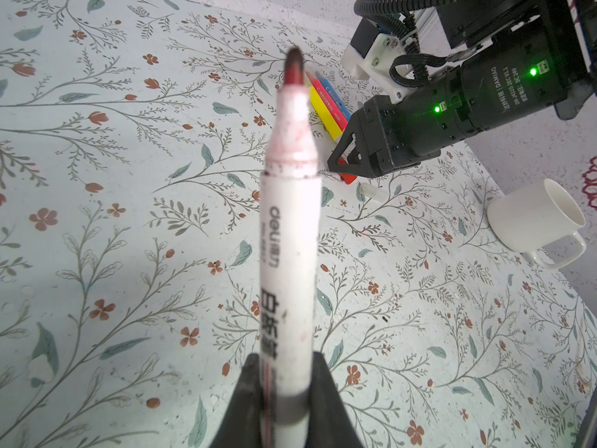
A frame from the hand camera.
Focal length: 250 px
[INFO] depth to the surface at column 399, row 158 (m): 0.25
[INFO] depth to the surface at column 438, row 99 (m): 0.22
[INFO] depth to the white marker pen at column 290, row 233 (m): 0.06
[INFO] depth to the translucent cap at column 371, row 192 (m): 0.36
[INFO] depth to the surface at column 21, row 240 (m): 0.17
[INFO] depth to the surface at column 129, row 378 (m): 0.16
